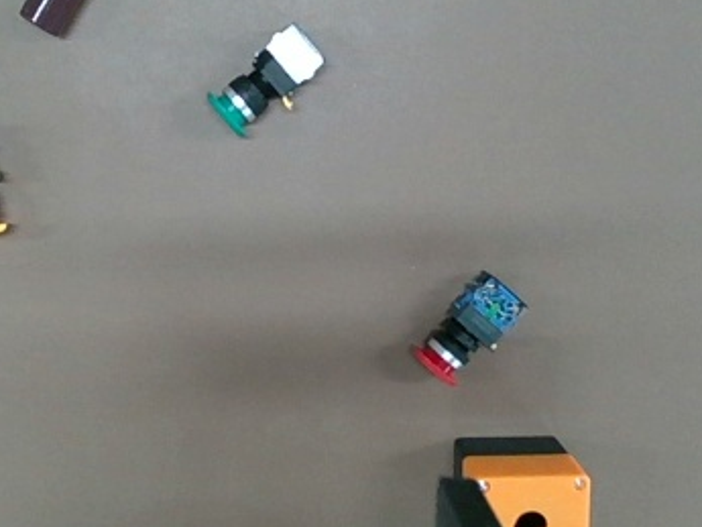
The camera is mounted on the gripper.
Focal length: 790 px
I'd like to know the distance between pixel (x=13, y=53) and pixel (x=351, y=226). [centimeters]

26.7 centimeters

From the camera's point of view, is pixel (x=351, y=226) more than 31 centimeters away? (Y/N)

Y

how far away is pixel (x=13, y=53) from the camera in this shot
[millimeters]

518 millimeters

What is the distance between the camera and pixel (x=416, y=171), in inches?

22.0 inches

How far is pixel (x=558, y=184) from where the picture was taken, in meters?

0.568 meters

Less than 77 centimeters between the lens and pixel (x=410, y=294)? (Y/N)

Y

